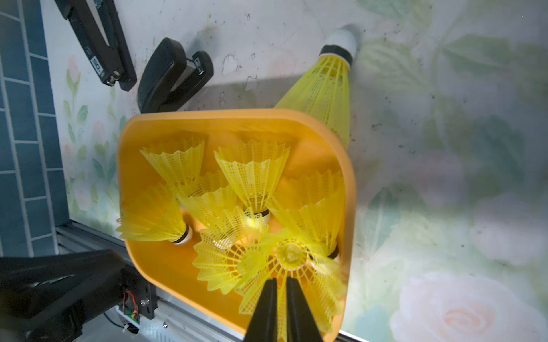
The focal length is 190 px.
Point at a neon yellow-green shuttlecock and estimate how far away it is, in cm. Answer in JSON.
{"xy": [252, 163], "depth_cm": 15.0}
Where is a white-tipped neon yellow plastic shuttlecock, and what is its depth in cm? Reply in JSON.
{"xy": [221, 250], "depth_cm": 18.2}
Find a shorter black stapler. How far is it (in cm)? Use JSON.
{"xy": [174, 77], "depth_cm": 20.4}
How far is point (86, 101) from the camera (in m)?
0.360
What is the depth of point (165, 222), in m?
0.229
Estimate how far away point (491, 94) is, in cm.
12.7
